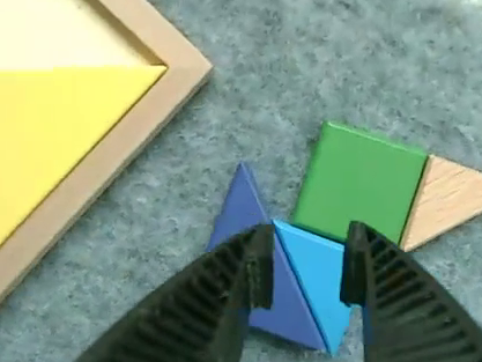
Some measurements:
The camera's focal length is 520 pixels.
Q: Should the camera pan right to bring the light blue triangle located at (314, 257) to the centre of the shot?
A: yes
Q: Which half of the photo would a careless crop have to discard to lose the green square, right or left?
A: right
Q: Pushing the yellow triangle located at (14, 130) in a straight line until it touches the light blue triangle located at (314, 257): which way does the yellow triangle located at (14, 130) travel in the camera's view, left or right?
A: right
Q: Filling the blank in 'the yellow triangle located at (14, 130) is to the ___ of the green square', which word makes it true, right or left?
A: left
